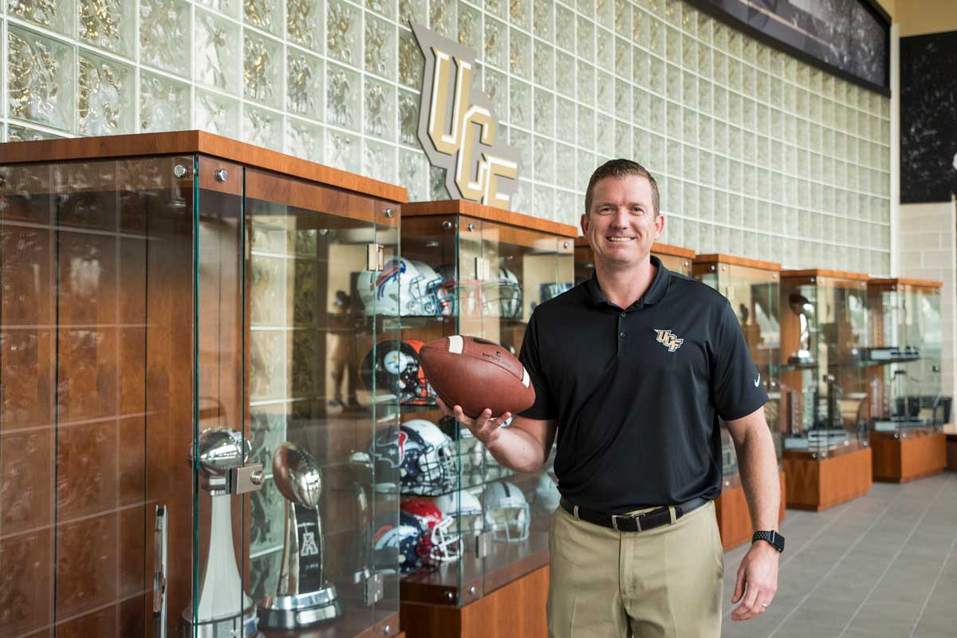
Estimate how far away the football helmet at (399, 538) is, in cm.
306.2
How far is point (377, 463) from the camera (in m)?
2.607
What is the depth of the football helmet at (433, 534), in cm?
309.6
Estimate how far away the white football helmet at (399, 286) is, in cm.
292.2
